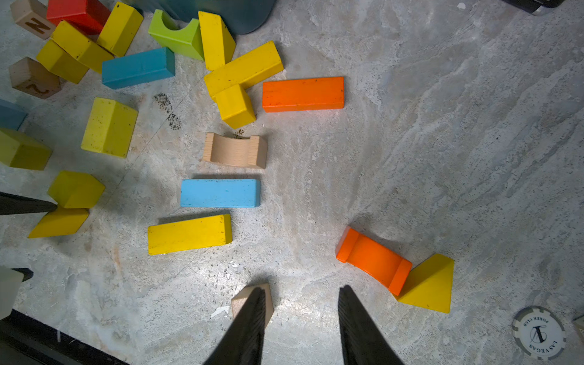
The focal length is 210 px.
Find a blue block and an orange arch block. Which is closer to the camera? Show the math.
Blue block: pixel (226, 193), depth ≈ 22.1 cm
Orange arch block: pixel (359, 251), depth ≈ 19.8 cm
Compare the depths: 19.8 < 22.1
Closer: orange arch block
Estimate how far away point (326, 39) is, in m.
0.243
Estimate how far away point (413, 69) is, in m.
0.227
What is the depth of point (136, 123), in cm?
25.8
